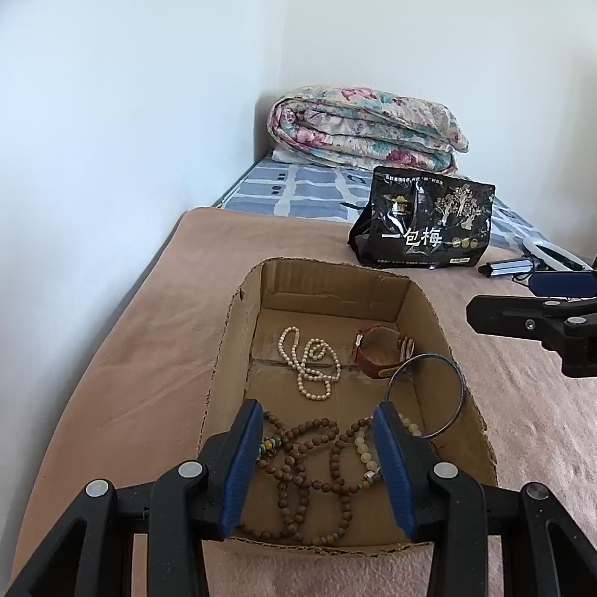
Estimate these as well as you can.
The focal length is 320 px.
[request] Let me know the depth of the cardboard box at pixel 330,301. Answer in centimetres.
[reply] Approx. 34.5 centimetres
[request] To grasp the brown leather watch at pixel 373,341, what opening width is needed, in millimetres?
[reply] Approx. 52 millimetres
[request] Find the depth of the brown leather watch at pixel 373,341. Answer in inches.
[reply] Approx. 12.5 inches
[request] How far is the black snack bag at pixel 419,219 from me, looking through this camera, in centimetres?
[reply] Approx. 43.8 centimetres
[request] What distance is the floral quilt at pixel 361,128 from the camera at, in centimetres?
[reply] Approx. 96.8 centimetres
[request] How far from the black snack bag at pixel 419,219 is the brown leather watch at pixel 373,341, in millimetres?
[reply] Approx. 231 millimetres
